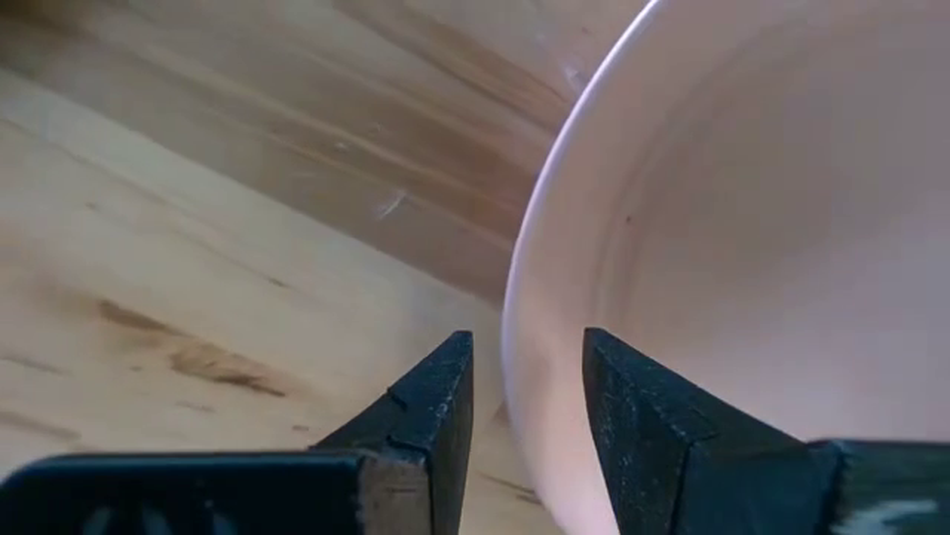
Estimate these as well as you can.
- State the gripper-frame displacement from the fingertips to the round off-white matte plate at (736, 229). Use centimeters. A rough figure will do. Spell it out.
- Five centimetres right, two centimetres up, two centimetres forward.
